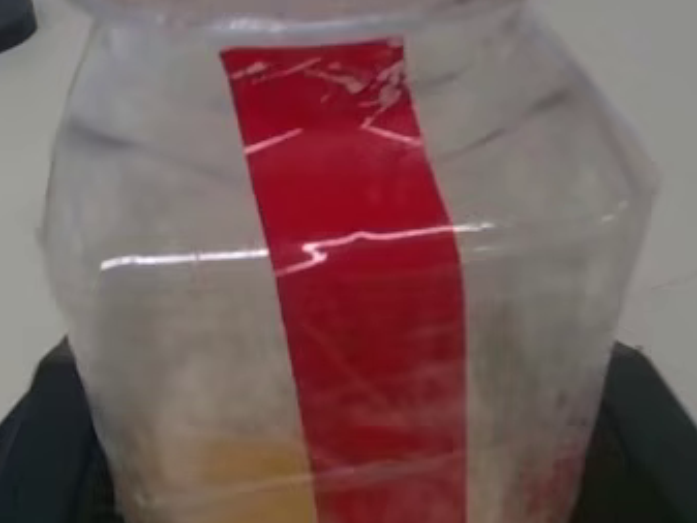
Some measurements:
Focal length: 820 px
I'd like the distance from the camera to pixel <56, 497>.
6.0 centimeters
Report the depth value at pixel <406, 472>.
6.3 centimeters
How far off is pixel <85, 499> from whoever took this picture?
6.2 centimeters
